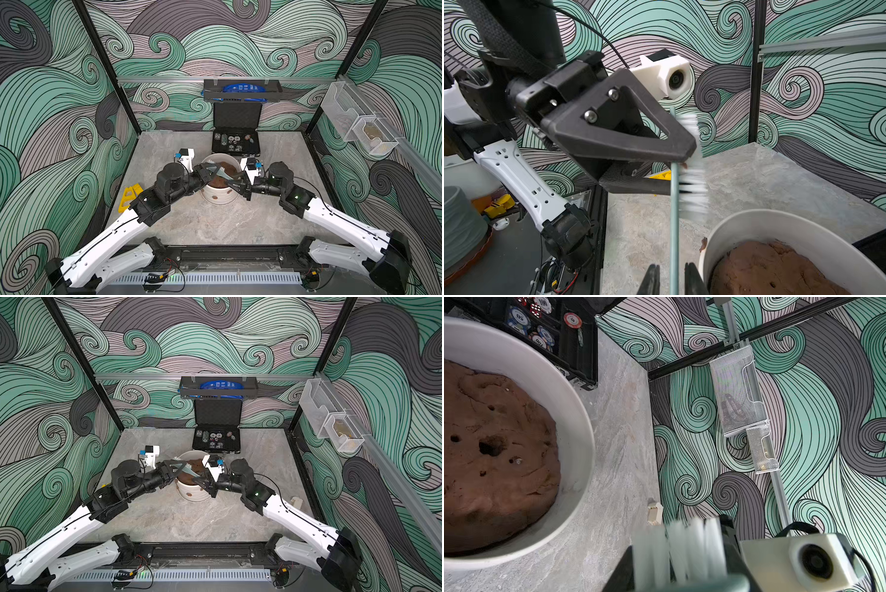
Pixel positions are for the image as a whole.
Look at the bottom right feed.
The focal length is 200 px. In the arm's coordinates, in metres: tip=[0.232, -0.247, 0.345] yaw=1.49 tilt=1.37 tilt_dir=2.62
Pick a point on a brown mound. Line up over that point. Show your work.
Brown mound: at (475, 450)
Going straight down, the gripper lands at: (482, 568)
Gap right in the picture ≈ -0.030 m
Gap up in the picture ≈ 0.098 m
Picture right, in the arm's axes = (cos(yaw), sin(yaw)) = (cos(1.49), sin(1.49)) = (0.081, 0.997)
Picture up, in the arm's axes = (-sin(yaw), cos(yaw)) = (-0.997, 0.081)
Move = gap right × picture right + gap up × picture up = -0.030 × (0.081, 0.997) + 0.098 × (-0.997, 0.081) = (-0.100, -0.022) m
New position = tip + move = (0.232, -0.247) + (-0.100, -0.022) = (0.132, -0.269) m
Distance to move = √((-0.100)² + (-0.022)²) = 0.102 m
Lined up already (within 0.02 m)? 0.102 ≥ 0.02, so no
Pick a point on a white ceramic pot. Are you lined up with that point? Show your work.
White ceramic pot: at (570, 406)
Going straight down, the gripper lands at: (482, 568)
Gap right in the picture ≈ 0.021 m
Gap up in the picture ≈ 0.183 m
Picture right, in the arm's axes = (cos(yaw), sin(yaw)) = (cos(1.49), sin(1.49)) = (0.081, 0.997)
Picture up, in the arm's axes = (-sin(yaw), cos(yaw)) = (-0.997, 0.081)
Move = gap right × picture right + gap up × picture up = 0.021 × (0.081, 0.997) + 0.183 × (-0.997, 0.081) = (-0.181, 0.036) m
New position = tip + move = (0.232, -0.247) + (-0.181, 0.036) = (0.051, -0.211) m
Distance to move = √((-0.181)² + 0.036²) = 0.185 m
Lined up (within 0.02 m)? 0.185 ≥ 0.02, so no
